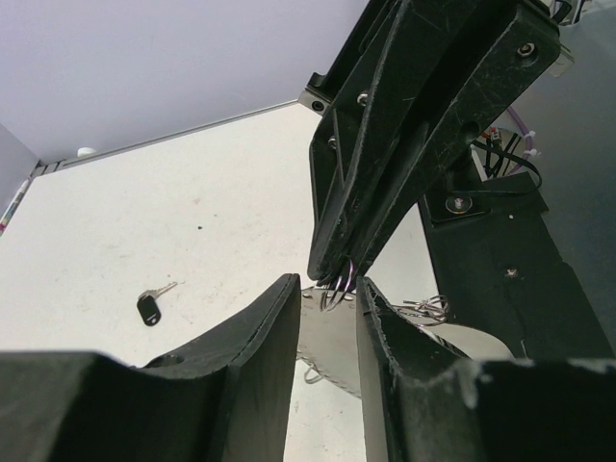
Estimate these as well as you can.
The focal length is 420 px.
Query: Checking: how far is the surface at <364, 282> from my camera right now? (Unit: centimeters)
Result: 13.4 cm.
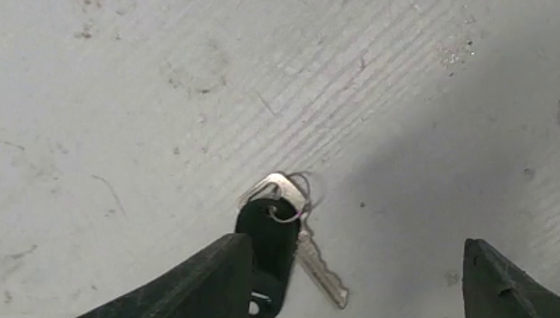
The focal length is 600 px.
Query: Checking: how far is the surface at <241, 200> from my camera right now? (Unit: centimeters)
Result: 21.6 cm.
